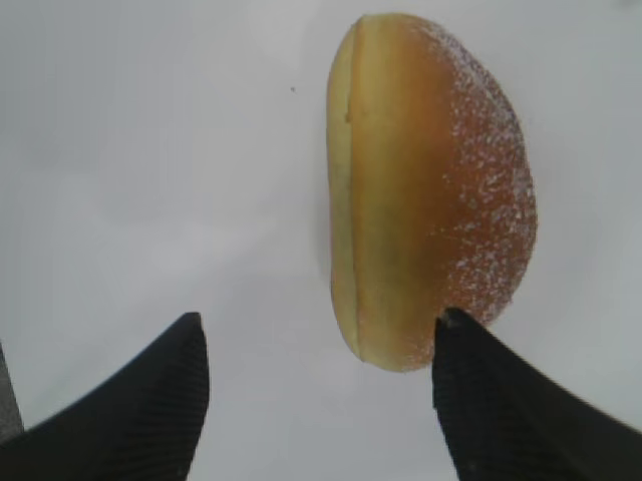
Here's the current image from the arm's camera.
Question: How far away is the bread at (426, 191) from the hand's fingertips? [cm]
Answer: Around 4.4 centimetres.

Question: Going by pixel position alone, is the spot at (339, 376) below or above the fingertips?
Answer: Below.

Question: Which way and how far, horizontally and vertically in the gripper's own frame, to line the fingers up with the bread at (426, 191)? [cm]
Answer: Right 2.9 centimetres / up 2.7 centimetres.

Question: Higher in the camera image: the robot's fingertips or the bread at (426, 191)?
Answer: The bread at (426, 191).

